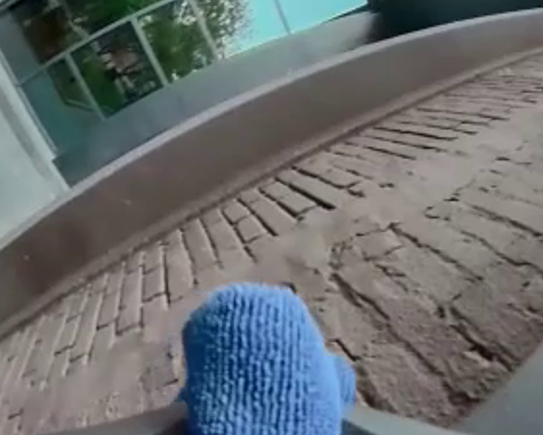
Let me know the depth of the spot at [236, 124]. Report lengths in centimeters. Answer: That's 87.2 cm.
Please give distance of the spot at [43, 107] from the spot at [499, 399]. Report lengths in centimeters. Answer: About 485.2 cm apart.
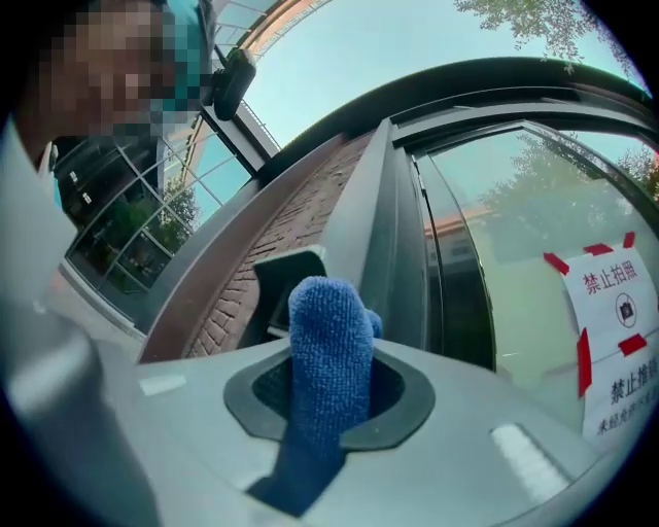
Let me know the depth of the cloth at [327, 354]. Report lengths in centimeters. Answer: That's 6.5 cm.
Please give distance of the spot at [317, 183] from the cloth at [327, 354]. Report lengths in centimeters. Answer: About 137.5 cm apart.
